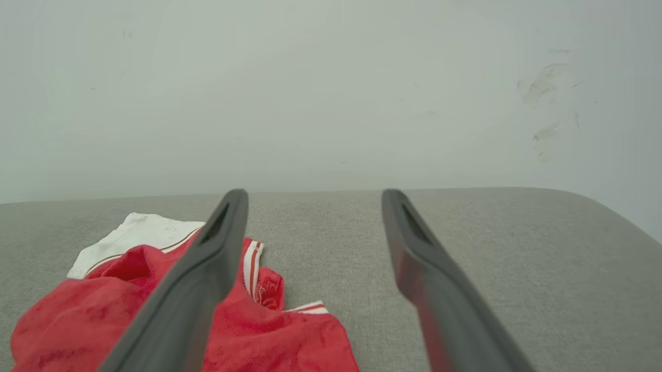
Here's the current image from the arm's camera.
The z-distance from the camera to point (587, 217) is 423 millimetres.
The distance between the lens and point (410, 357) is 248 millimetres.
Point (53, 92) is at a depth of 645 millimetres.
